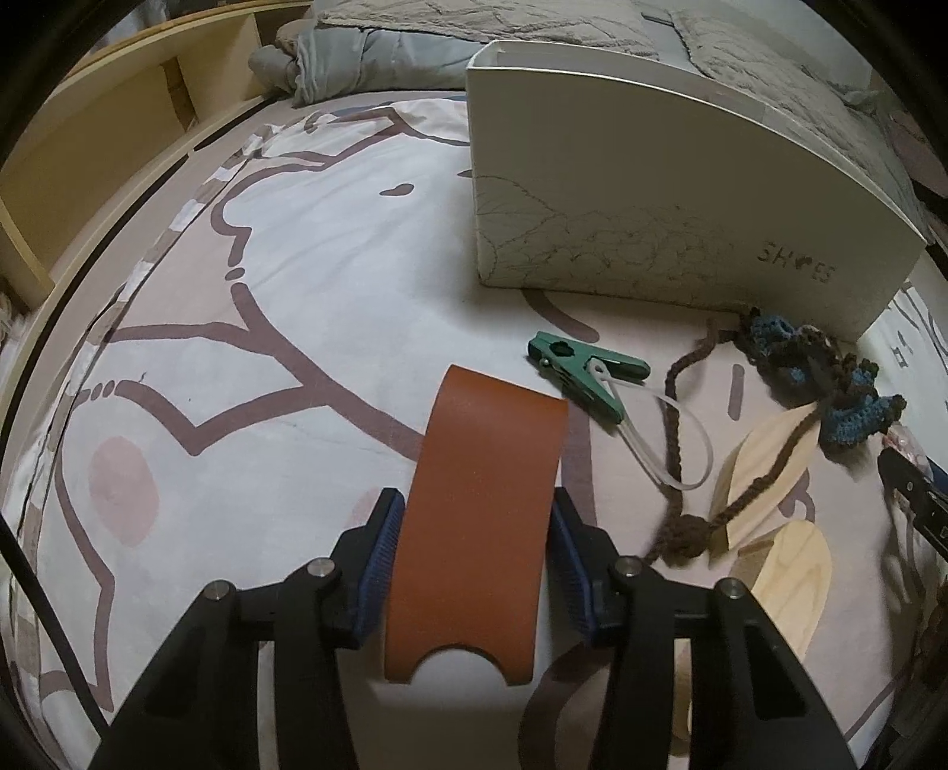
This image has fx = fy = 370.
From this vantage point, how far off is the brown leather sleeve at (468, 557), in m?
I'd say 0.097 m.
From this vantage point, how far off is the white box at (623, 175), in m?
I'd say 0.115 m.
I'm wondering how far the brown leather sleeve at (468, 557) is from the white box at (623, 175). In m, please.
approx 0.150 m
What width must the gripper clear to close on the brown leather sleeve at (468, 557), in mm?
About 42 mm, judging by the image.
